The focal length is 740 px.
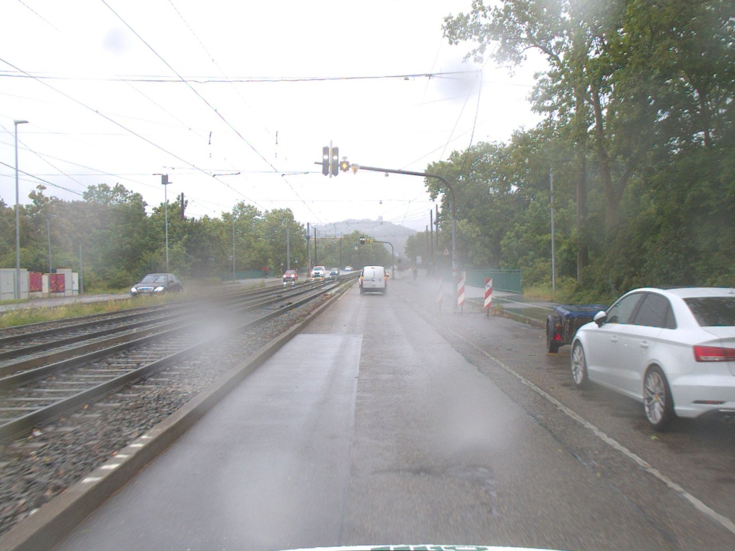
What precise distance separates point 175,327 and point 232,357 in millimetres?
8303

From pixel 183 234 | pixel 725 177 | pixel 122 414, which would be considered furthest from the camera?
pixel 183 234

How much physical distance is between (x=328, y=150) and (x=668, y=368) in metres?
24.9

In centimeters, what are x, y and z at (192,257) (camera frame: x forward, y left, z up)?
(7268, 1697, 164)

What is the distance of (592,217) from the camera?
33371 millimetres

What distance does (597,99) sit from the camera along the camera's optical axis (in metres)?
23.4

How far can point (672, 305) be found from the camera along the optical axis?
294 inches

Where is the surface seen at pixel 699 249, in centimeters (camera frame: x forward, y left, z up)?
(2011, -912, 68)

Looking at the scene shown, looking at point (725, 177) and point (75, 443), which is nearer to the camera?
point (75, 443)

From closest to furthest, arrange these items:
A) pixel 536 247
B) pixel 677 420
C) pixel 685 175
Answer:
pixel 677 420 → pixel 685 175 → pixel 536 247

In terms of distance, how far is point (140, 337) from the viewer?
1727 centimetres

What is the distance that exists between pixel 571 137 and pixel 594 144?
1055 mm

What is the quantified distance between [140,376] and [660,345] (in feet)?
22.5

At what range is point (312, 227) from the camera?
31.5 metres

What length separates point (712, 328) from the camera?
22.5 feet

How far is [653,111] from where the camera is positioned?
21159 millimetres

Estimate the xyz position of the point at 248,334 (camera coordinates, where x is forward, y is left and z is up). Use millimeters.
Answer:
(17352, 2761, -1318)

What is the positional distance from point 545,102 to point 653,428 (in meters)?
19.5

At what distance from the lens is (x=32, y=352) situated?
14134mm

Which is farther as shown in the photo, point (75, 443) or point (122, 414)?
point (122, 414)

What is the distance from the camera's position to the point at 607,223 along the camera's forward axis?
91.1ft

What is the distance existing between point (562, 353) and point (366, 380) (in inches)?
201

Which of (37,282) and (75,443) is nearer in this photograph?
(75,443)
